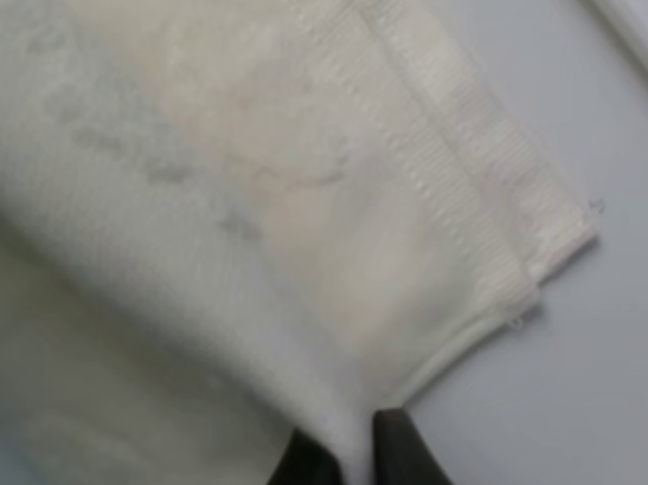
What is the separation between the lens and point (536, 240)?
0.182 meters

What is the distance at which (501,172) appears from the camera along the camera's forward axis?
18.1 cm

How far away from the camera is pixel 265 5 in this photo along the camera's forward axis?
0.174 m

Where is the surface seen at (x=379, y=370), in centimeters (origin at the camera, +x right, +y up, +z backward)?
(1.4, -3.1, -17.4)

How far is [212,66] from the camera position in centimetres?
17.2

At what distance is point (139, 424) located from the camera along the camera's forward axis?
0.169 m

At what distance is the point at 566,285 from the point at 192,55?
0.109m

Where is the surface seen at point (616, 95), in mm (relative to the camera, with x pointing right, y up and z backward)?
(75, 38, -187)

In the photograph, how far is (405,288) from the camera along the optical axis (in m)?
0.174

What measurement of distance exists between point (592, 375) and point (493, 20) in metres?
0.095

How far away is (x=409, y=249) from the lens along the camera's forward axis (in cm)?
17.6

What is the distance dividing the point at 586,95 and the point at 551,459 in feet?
0.313

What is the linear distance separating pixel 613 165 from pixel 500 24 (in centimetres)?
4.6

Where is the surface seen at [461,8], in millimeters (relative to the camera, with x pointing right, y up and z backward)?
(34, 57, -179)

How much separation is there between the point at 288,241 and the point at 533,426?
0.081 meters

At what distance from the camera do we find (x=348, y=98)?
174mm

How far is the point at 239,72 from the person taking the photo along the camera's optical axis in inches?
6.77
